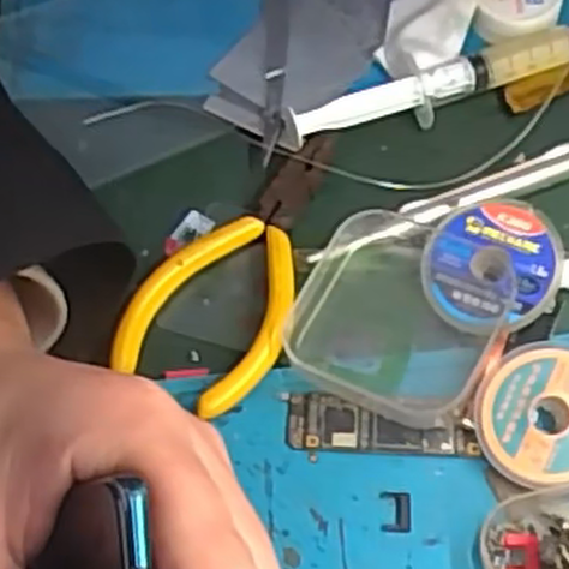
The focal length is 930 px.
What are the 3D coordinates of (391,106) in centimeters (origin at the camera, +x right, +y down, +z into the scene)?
(3.9, -6.3, 35.0)

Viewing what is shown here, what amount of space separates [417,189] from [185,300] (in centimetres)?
9.2

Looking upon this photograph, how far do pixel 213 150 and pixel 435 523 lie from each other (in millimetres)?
157

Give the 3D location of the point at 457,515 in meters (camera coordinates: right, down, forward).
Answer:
(0.054, 0.071, 0.279)

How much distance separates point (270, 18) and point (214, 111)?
4.8 cm

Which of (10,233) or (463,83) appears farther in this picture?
(463,83)

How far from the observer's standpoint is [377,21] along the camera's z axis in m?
0.380

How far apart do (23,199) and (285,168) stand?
4.15 inches

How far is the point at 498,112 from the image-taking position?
1.192ft

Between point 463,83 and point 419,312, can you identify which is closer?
point 419,312

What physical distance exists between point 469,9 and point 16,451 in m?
0.248

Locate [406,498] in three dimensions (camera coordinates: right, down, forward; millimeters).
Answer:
(38, 67, 282)

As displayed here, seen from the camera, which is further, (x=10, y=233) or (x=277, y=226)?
(x=277, y=226)

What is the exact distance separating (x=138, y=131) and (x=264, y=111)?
0.153 feet

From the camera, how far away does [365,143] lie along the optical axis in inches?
13.93

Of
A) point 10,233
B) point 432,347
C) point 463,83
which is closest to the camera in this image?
point 10,233

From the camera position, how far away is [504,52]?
1.160 ft

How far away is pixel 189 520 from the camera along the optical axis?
185mm

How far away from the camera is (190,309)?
1.057ft

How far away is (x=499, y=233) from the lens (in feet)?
1.033

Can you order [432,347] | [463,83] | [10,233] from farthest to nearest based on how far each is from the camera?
[463,83] > [432,347] > [10,233]

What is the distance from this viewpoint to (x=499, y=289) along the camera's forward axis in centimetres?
30.8

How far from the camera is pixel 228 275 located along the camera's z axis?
0.329 meters
